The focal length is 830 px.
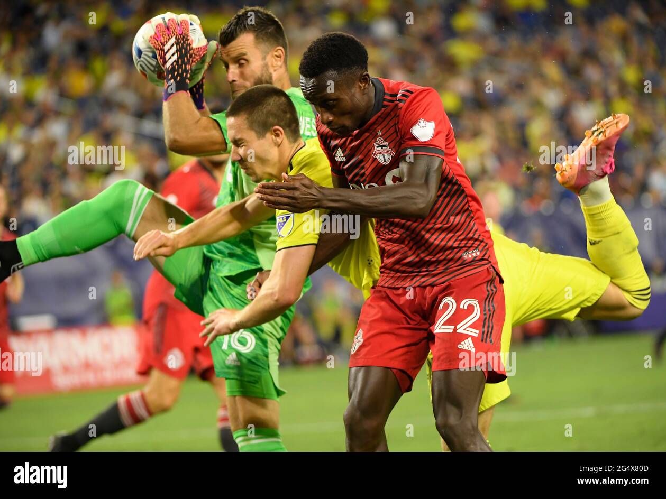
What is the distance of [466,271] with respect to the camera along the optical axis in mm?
4084

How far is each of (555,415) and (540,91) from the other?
10.5 m

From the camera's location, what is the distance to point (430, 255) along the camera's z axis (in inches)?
162

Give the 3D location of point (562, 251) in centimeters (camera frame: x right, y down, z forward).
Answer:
(388, 3, 1407)

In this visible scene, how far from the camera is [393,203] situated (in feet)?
12.0

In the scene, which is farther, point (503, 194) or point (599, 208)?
point (503, 194)

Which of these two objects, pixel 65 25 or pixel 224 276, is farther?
pixel 65 25

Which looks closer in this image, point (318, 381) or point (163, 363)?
point (163, 363)

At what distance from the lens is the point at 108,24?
15.8 m

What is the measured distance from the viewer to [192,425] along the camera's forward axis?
865cm

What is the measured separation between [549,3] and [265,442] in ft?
51.6

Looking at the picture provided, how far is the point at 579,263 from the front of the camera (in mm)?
4949

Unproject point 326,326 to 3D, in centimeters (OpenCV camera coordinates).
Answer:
(-11, 123, 1323)

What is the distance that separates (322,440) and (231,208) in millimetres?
3360

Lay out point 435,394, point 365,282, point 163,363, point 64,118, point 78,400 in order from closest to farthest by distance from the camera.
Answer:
point 435,394 < point 365,282 < point 163,363 < point 78,400 < point 64,118

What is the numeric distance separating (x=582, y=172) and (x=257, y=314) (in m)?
2.12

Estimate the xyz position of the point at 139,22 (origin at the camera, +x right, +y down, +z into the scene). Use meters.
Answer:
(-3.68, -4.31, 15.79)

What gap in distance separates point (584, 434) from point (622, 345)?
687 centimetres

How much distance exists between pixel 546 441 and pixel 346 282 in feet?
22.6

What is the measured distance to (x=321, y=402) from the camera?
32.1ft

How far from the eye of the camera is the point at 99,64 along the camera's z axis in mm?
15443

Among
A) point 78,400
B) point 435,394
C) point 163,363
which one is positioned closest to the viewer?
point 435,394

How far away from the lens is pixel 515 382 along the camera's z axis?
10411 mm
